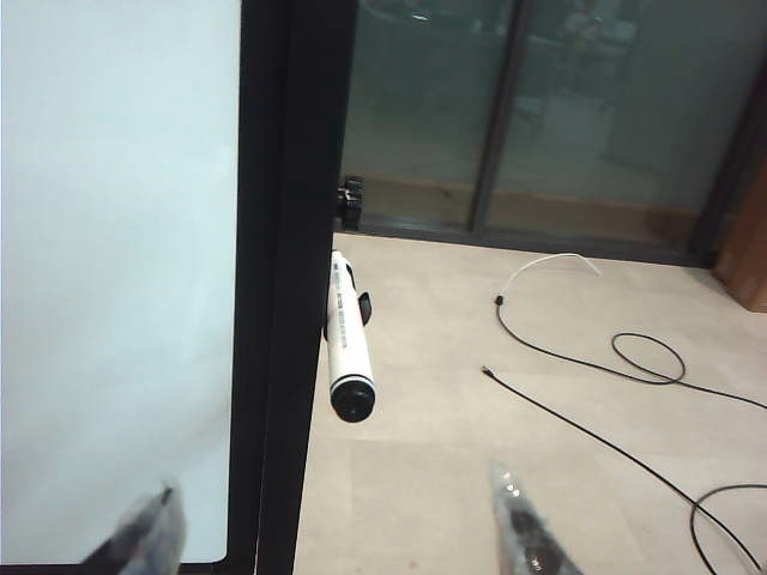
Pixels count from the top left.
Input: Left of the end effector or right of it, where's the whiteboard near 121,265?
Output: left
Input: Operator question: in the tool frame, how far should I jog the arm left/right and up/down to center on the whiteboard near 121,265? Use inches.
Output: left: 3.8 inches, then down: 0.9 inches
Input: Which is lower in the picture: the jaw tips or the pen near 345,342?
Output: the jaw tips
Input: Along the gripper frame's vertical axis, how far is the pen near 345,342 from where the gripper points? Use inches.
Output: down: 1.7 inches
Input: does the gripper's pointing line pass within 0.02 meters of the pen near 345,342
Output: no
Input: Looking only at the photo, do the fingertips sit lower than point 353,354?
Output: yes
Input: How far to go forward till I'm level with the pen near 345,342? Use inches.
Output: 4.0 inches
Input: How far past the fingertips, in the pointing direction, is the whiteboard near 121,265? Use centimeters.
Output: 12.1 centimeters
